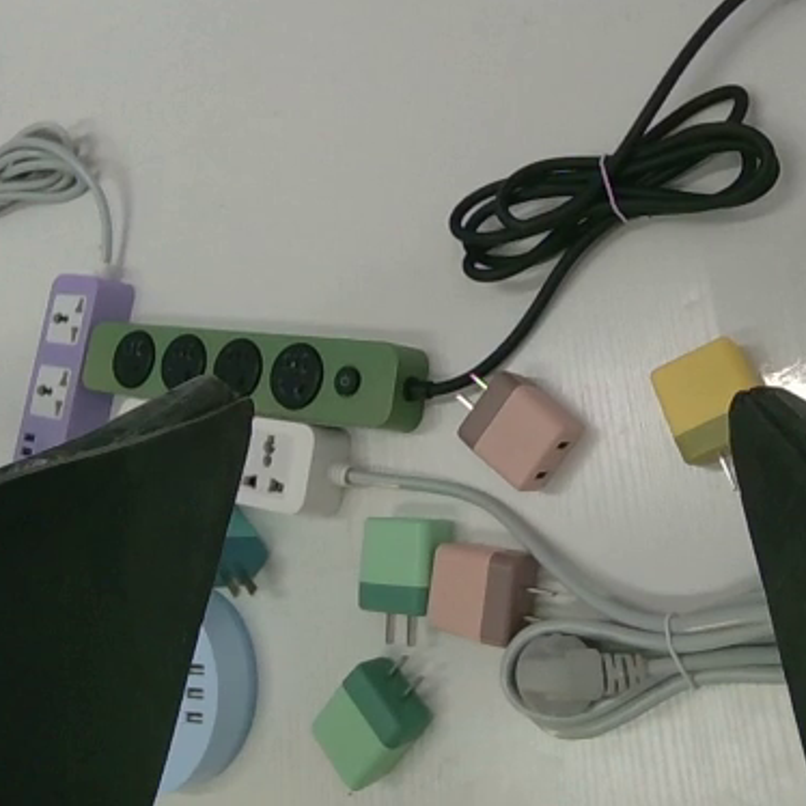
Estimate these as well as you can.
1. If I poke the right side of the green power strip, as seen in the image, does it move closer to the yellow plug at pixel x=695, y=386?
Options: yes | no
no
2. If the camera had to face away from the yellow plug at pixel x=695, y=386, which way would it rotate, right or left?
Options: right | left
left
